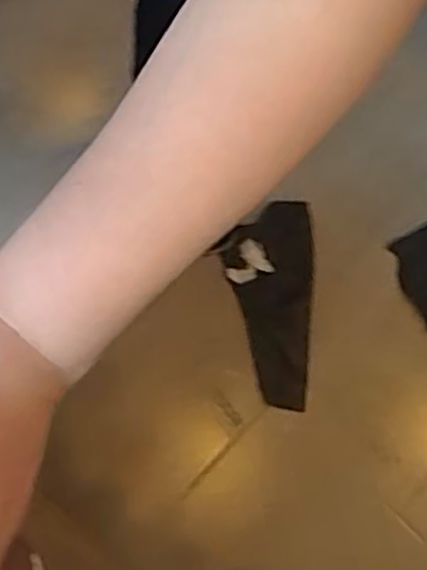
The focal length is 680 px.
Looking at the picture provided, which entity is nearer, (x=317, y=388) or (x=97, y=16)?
(x=317, y=388)

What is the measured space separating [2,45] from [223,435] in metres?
0.665

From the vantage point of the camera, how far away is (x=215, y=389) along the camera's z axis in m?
0.867

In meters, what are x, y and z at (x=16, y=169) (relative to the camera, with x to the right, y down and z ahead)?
(-0.303, -0.177, 1.020)

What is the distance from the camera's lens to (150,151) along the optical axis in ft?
0.804

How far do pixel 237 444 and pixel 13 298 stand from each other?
2.113ft

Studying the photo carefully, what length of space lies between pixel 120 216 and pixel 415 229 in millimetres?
748

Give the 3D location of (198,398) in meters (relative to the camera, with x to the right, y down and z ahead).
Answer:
(-0.019, 0.138, 0.860)

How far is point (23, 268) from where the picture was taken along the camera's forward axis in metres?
0.251

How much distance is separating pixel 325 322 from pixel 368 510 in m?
0.225

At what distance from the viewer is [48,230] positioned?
0.827 feet

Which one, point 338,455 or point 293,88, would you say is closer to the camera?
point 293,88

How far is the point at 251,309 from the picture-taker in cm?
88.8

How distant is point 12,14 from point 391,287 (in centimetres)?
69.9

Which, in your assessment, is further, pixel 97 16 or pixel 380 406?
pixel 97 16

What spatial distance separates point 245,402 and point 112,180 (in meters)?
0.653

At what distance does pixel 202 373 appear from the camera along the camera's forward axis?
866mm

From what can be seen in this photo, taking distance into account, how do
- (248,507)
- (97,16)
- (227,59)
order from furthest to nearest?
(97,16)
(248,507)
(227,59)

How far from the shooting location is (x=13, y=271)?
0.252m

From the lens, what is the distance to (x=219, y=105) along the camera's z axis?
24.6 cm

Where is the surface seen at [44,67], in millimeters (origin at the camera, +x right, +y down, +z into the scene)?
(-267, -343, 1033)

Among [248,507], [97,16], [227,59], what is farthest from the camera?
[97,16]

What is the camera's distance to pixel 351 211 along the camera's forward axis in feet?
2.989
